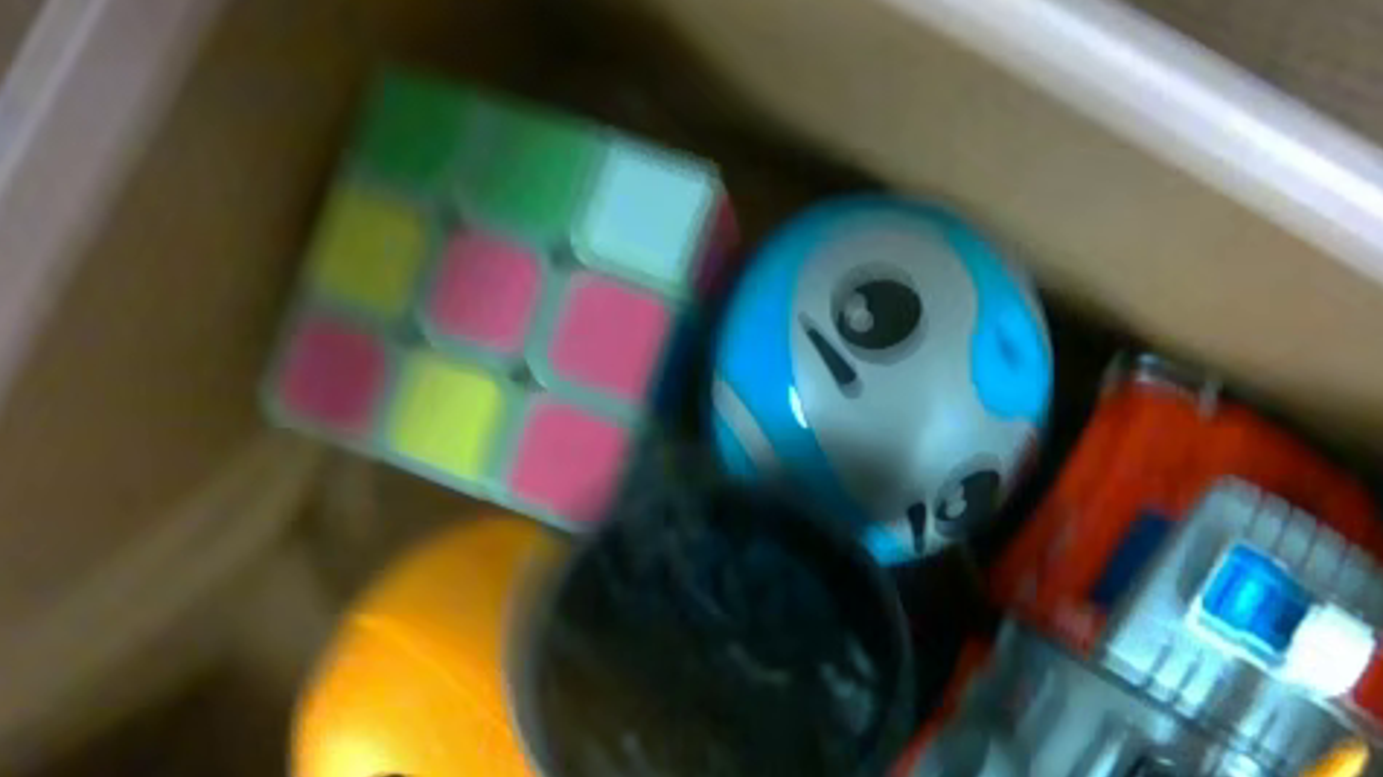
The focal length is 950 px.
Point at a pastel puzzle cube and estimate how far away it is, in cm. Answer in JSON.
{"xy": [519, 240], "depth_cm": 14.6}
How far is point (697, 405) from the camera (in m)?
0.154
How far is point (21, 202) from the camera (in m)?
0.112
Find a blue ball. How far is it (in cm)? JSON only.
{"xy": [883, 359], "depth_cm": 14.0}
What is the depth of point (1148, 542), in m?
0.135
